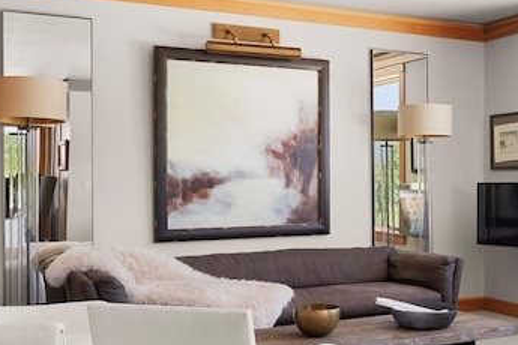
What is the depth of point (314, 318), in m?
3.832
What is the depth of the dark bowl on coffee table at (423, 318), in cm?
405.5
